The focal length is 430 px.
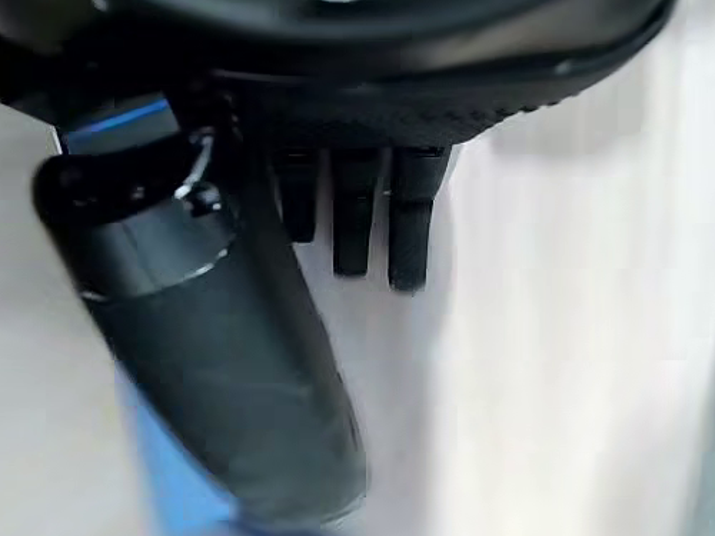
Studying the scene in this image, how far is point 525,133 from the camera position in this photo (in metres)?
0.126

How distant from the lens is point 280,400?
0.068 meters

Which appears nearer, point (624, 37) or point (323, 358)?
point (624, 37)

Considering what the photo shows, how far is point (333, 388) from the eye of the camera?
7.7cm

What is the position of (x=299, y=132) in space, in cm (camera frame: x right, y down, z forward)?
(-0.9, -2.2, 6.9)

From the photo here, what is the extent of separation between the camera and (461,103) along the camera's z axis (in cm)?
6.1

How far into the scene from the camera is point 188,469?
4.97 inches

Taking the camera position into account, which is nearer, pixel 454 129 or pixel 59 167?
pixel 59 167

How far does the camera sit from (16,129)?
6.61 inches

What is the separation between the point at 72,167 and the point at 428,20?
0.046 metres

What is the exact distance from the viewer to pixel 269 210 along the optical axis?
60 mm

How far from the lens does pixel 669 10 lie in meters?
0.050

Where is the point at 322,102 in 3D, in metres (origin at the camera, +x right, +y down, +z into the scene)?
(-0.005, -0.022, 0.055)

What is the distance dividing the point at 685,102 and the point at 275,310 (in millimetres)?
120

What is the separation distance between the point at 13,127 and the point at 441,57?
0.645ft

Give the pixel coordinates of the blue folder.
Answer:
[170, 489]

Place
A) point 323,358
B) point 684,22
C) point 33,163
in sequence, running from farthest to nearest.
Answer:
point 33,163 > point 684,22 > point 323,358
